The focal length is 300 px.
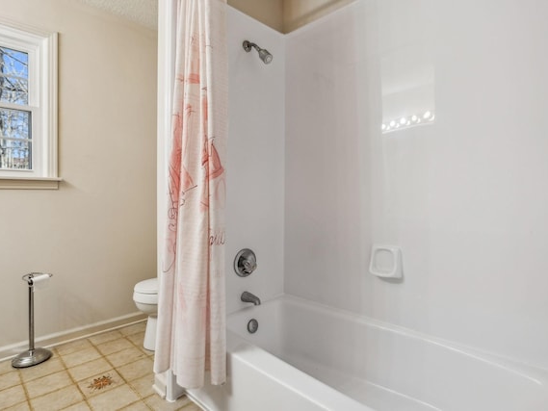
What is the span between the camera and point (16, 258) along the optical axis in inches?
80.6

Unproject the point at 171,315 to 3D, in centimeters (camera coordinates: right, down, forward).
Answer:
(-46, 49, 137)

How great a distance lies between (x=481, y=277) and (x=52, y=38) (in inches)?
117

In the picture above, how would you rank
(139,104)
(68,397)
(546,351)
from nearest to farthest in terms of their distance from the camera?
(546,351) < (68,397) < (139,104)

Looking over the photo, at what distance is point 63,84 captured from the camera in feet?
7.20

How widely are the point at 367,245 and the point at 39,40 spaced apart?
2.57 metres

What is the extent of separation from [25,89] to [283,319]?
239 cm

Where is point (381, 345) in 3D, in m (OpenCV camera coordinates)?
(0.55, 0.70, 1.52)

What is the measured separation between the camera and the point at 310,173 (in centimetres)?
190

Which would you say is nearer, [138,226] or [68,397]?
[68,397]

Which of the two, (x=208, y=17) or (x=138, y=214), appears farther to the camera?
(x=138, y=214)

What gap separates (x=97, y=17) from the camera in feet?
7.62

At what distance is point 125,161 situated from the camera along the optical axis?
8.22 ft

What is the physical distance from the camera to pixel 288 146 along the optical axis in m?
2.01

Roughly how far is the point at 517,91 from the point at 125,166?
2.55m

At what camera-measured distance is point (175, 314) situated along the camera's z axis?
1335mm

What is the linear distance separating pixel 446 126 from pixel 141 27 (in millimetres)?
2474

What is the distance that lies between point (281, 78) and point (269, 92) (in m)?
0.16

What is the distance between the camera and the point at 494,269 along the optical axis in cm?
125

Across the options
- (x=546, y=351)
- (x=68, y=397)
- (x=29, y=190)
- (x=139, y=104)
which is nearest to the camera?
(x=546, y=351)

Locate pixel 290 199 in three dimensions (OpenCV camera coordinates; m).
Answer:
(0.11, -0.04, 2.01)

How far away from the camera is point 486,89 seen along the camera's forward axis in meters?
1.26

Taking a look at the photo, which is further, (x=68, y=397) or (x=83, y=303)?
(x=83, y=303)
